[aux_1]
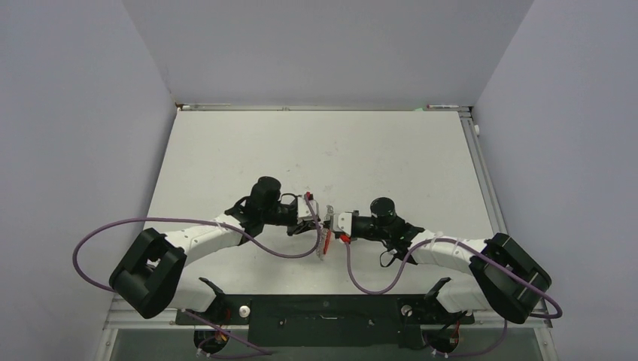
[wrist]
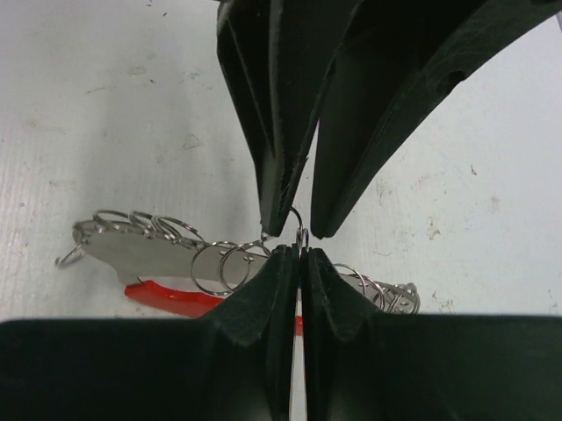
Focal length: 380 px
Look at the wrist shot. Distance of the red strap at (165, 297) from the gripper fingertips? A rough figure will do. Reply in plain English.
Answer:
The gap between the jaw tips and the red strap at (165, 297) is about 94 millimeters.
